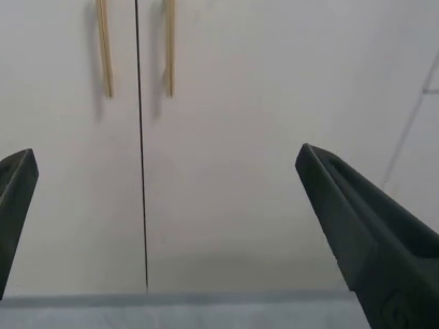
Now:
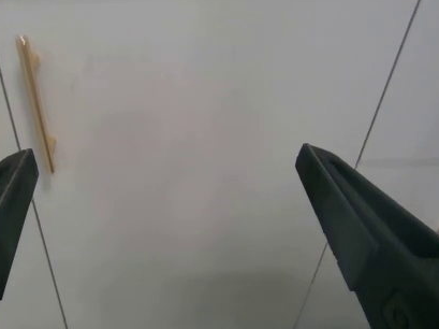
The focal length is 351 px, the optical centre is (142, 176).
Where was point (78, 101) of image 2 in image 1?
[199, 33]
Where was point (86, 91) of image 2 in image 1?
[207, 24]
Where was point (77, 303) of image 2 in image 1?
[161, 236]
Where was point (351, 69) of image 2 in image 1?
[425, 2]
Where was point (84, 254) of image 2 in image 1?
[176, 183]
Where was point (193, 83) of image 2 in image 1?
[295, 16]
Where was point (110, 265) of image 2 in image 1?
[197, 194]
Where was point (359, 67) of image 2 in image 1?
[431, 0]
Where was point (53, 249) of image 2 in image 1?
[150, 179]
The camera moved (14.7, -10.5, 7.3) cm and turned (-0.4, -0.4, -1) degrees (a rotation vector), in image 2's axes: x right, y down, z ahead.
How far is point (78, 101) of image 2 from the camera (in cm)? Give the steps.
In image 1: (199, 33)
Lens distortion: small
Corrected for the turn = (199, 33) rotated by (0.4, 0.4, 1) degrees = (204, 31)
Disparity in x = 204 − 78 = 126 px
Pixels from centre = 204 − 142 = 62 px
Depth = (focal length × move right − pixels from centre × move ahead) ÷ disparity = (351 × 14.7 − 62 × 7.3) ÷ 126 = (5159.7 − 452.6) ÷ 126 = 4707.1 ÷ 126 = 37.4 cm
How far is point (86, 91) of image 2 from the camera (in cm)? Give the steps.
In image 1: (207, 24)
Lens distortion: small
Corrected for the turn = (207, 24) rotated by (0.4, 0.4, 1) degrees = (212, 22)
Disparity in x = 212 − 86 = 126 px
Pixels from centre = 212 − 142 = 70 px
Depth = (focal length × move right − pixels from centre × move ahead) ÷ disparity = (351 × 14.7 − 70 × 7.3) ÷ 126 = (5159.7 − 511) ÷ 126 = 4648.7 ÷ 126 = 36.9 cm
